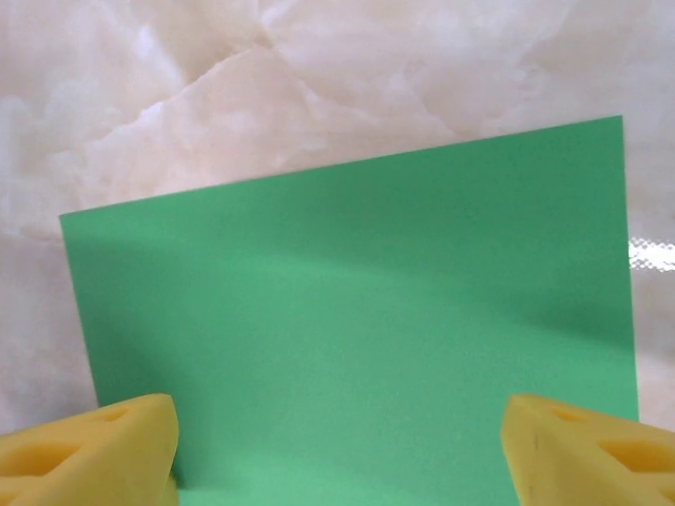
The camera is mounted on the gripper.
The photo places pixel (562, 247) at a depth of 11.0 cm.
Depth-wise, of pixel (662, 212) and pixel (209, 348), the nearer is pixel (662, 212).
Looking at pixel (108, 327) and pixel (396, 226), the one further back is pixel (108, 327).
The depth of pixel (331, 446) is 13.9 cm.
